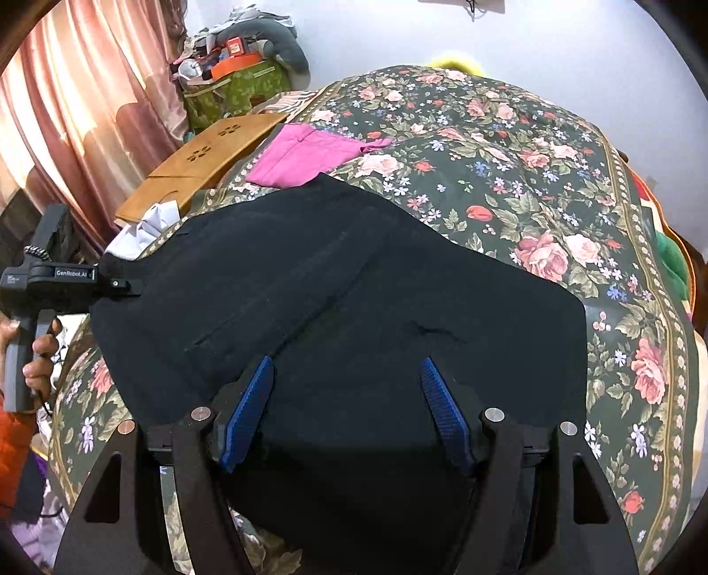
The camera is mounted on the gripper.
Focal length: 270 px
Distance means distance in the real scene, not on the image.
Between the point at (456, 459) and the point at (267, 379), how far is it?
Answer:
7.7 centimetres
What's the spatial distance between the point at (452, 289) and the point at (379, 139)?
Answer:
40.4 centimetres
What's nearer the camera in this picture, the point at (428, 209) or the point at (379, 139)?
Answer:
the point at (428, 209)
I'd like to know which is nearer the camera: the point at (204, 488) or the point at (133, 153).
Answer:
the point at (204, 488)
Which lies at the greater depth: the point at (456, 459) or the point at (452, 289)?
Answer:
the point at (452, 289)
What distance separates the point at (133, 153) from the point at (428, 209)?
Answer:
164.8 centimetres
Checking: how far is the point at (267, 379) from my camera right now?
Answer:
10.3 centimetres
